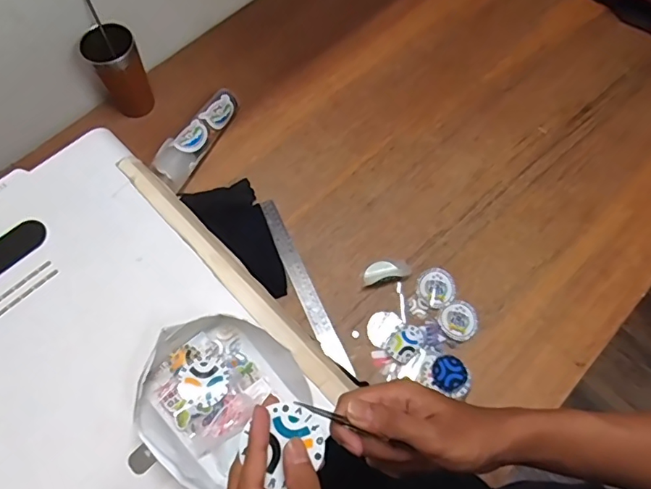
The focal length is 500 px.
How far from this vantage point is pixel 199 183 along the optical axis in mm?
863

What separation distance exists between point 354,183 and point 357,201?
0.034 metres

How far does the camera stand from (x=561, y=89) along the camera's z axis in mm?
932

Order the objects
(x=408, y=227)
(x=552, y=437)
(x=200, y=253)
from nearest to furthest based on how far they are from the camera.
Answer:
(x=552, y=437)
(x=200, y=253)
(x=408, y=227)

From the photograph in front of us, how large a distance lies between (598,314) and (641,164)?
0.295 m

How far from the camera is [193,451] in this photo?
50.8 cm

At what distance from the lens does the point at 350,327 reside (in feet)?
2.464

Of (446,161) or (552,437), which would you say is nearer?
(552,437)

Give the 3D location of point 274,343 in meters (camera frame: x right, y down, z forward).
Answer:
(-0.055, 0.107, 0.535)

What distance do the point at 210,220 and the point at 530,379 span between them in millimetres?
527

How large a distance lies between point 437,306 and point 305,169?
1.039ft

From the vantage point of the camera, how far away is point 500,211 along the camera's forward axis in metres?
0.829

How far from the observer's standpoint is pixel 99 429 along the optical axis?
1.747ft

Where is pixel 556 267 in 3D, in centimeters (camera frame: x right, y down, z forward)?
(37.2, 3.7, 80.6)

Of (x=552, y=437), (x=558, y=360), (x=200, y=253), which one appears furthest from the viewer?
(x=558, y=360)

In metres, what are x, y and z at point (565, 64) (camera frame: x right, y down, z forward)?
(0.453, -0.339, 0.947)

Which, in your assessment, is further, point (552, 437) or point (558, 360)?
point (558, 360)

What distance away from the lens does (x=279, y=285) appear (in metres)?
0.767

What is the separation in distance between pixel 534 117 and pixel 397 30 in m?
0.305

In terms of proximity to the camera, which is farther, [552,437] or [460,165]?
[460,165]

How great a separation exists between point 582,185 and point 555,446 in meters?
0.597

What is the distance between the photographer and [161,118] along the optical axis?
35.76 inches

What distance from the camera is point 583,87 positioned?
3.035 feet
